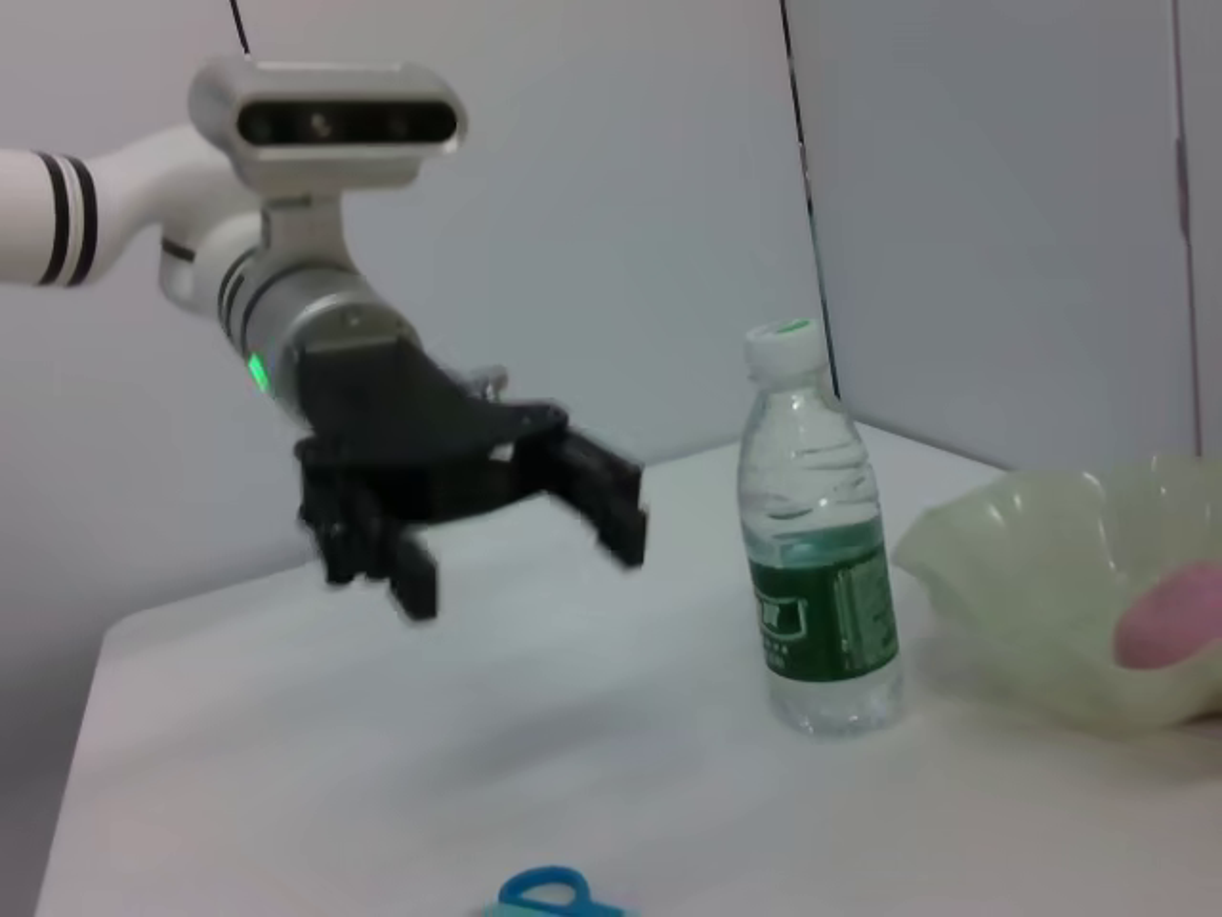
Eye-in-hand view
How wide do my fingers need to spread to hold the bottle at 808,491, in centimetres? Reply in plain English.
Around 5.8 cm, I'd say.
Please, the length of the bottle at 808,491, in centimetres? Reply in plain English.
About 18.0 cm.
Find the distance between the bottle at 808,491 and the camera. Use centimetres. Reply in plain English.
Maybe 47.5 cm.
